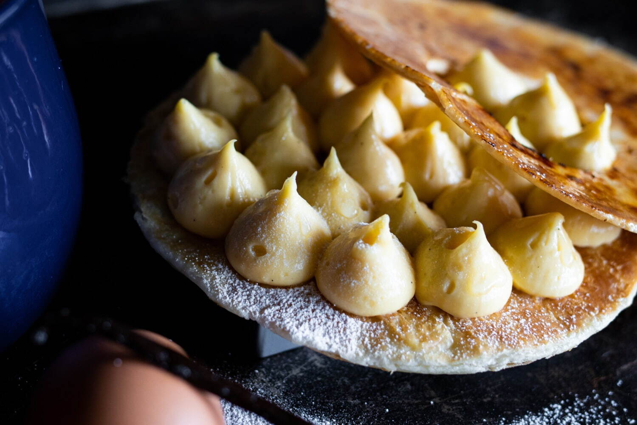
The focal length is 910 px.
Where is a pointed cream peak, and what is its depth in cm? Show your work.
Pixel: (489, 80)
Edges: (453, 72), (522, 92)
Size in the image = √((522 − 453)² + (92 − 72)²) = 72 px
Physical size ≈ 2.8 cm
Depth = focal length × physical size ÷ size in the image = 910 × 2.8 ÷ 72 = 35.4 cm
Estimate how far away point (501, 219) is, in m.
0.302
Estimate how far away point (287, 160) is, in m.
0.312
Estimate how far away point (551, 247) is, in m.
0.287
